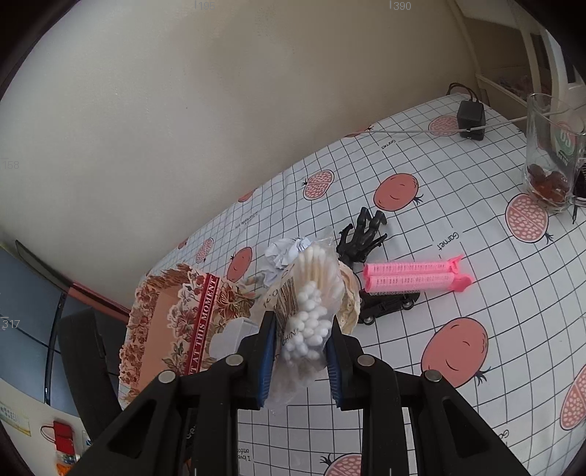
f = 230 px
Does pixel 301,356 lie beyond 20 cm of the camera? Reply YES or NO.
NO.

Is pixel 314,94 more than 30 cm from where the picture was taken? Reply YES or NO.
YES.

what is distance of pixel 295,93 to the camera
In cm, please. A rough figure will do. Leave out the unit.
38

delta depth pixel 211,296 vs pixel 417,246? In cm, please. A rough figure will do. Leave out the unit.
5

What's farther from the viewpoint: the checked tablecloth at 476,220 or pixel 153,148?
pixel 153,148

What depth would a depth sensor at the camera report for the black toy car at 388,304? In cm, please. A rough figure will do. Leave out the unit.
20

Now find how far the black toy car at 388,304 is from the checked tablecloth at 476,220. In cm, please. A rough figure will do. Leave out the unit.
14

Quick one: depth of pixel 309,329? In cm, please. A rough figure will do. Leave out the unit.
10

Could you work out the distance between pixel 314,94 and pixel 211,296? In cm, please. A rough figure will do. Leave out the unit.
43

